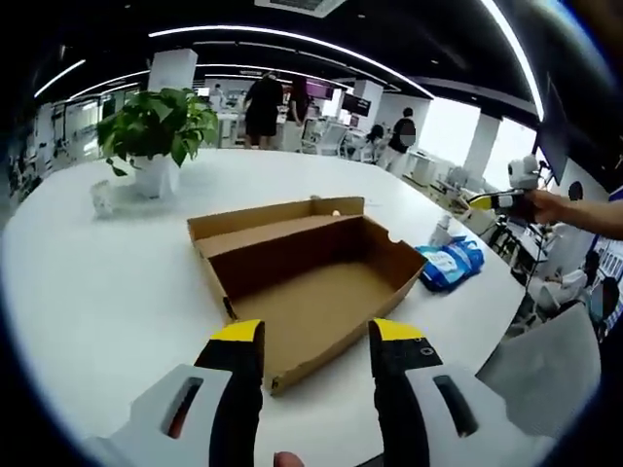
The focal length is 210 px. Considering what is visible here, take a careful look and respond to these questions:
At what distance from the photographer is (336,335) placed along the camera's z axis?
0.258 m

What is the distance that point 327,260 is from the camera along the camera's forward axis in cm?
38.6

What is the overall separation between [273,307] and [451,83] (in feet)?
18.147

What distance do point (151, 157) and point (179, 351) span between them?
0.426m

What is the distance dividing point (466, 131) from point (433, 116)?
120.9cm

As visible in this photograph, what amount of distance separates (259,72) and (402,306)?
670.6 centimetres

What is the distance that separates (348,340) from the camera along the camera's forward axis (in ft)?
0.684

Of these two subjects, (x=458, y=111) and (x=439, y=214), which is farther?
(x=458, y=111)

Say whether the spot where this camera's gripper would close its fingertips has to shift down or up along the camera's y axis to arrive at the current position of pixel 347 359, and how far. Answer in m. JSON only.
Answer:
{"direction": "down", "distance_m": 0.116}

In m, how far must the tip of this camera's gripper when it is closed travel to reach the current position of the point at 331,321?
0.173

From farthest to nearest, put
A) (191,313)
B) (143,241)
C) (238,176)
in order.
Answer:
(238,176)
(143,241)
(191,313)

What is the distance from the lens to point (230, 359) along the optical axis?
7.0 centimetres

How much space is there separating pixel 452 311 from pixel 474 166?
16.536 feet

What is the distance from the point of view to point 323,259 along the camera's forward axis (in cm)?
37.8

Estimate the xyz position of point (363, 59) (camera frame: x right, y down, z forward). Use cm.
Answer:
(107.0, -412.7, 357.3)

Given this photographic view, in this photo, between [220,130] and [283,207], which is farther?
[220,130]

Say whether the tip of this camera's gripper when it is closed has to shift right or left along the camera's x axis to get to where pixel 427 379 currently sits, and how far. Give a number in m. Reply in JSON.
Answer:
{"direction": "right", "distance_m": 0.041}

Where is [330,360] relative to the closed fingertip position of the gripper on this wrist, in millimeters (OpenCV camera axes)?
(17, 113, 101)

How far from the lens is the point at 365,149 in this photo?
10.970ft

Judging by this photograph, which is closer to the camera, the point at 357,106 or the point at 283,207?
the point at 283,207

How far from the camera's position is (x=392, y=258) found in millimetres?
353

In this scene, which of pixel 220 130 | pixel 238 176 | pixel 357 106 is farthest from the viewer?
pixel 357 106

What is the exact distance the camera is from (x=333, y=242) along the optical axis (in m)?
0.369

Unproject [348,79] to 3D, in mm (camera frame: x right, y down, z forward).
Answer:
(1065, -5413, 5794)

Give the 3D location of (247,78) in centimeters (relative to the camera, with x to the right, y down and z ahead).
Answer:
(-210.5, -453.7, 457.1)

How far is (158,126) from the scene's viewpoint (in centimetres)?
30.0

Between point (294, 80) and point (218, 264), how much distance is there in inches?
118.79
